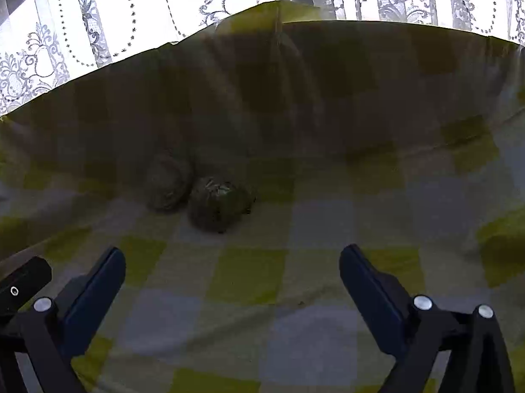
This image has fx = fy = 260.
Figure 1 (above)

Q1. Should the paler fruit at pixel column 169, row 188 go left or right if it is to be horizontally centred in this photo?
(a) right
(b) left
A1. a

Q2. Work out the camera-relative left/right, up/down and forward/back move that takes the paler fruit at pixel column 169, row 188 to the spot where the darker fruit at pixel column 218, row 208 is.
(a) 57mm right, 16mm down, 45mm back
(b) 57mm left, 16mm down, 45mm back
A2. a

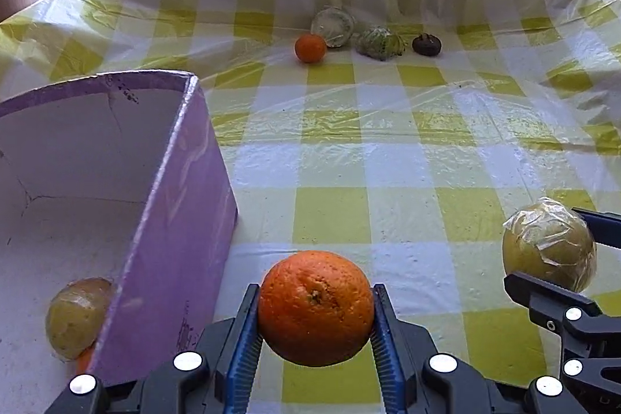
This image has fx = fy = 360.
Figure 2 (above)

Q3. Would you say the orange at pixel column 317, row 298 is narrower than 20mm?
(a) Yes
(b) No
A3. b

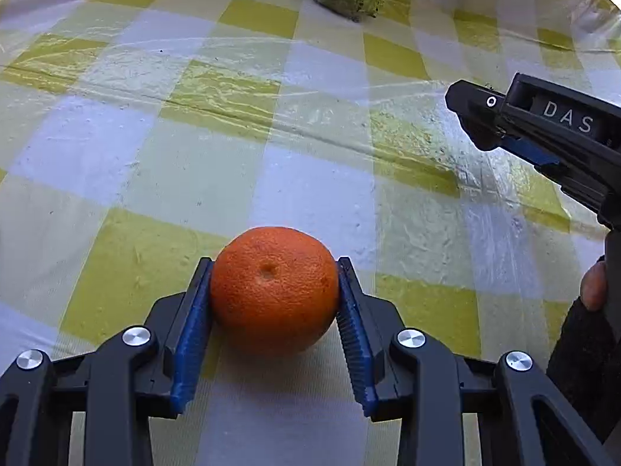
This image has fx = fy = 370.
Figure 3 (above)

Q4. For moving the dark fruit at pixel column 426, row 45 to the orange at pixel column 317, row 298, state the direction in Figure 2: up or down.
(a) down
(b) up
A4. a

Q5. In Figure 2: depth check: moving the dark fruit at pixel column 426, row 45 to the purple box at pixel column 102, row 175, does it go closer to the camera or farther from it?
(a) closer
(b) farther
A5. a

